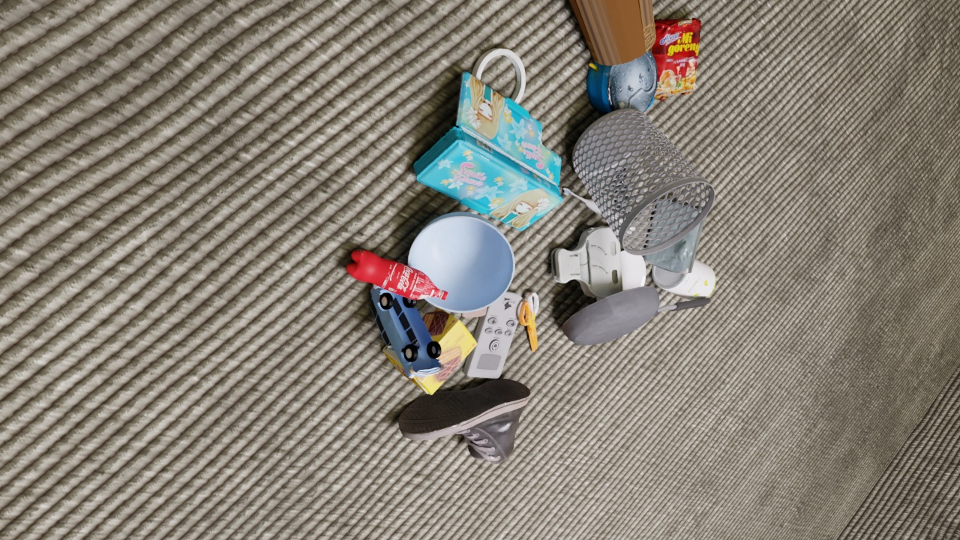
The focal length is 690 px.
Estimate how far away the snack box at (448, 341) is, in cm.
101.7
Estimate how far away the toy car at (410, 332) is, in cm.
95.3
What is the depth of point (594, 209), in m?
1.182
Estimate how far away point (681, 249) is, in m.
1.261
